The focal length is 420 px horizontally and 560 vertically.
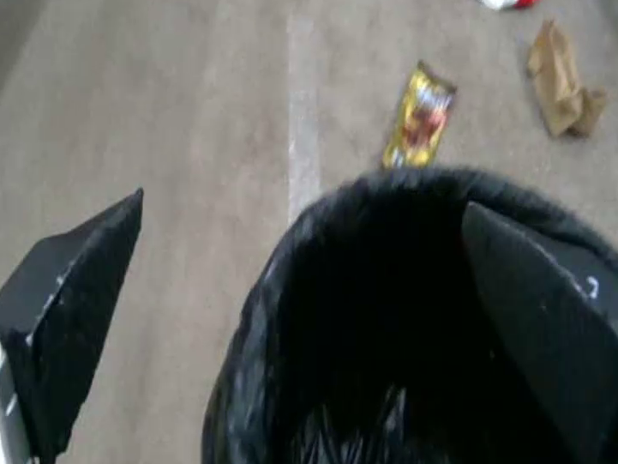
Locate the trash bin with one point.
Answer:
[372, 353]

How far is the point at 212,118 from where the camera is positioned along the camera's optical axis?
0.63 meters

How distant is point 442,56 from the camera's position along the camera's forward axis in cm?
77.5

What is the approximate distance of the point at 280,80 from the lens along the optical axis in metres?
0.69

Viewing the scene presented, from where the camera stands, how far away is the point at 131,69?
2.129 ft

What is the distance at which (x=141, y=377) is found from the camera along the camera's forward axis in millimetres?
456

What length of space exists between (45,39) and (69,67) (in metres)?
0.07

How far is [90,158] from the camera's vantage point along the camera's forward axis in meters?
0.56

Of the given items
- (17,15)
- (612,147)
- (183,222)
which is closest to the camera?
(183,222)

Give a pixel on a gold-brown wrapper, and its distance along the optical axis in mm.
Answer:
[420, 116], 688 mm

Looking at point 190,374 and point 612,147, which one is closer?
point 190,374

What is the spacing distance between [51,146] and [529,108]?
2.531 feet

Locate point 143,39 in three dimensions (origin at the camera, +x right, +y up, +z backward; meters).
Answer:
(-0.282, 0.246, -0.682)

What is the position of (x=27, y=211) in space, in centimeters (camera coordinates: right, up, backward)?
(-36.7, 2.0, -51.0)

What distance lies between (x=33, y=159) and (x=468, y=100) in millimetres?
689

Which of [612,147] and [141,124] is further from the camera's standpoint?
[612,147]

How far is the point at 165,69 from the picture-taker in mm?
662

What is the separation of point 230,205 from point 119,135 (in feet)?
0.61

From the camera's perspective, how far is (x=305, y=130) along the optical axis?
651 mm
